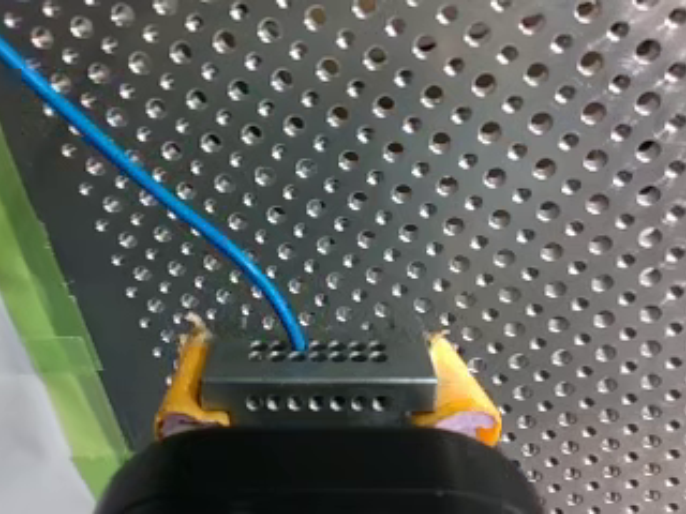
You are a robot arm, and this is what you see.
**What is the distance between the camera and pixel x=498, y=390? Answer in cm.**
33.9 centimetres or so.

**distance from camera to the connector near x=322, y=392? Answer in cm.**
11.2 centimetres or so.

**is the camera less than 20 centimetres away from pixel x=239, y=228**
no

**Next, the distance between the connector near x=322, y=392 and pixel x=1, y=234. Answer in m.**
About 0.283 metres, straight-line.

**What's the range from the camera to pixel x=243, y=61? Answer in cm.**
Looks like 27.3 centimetres.

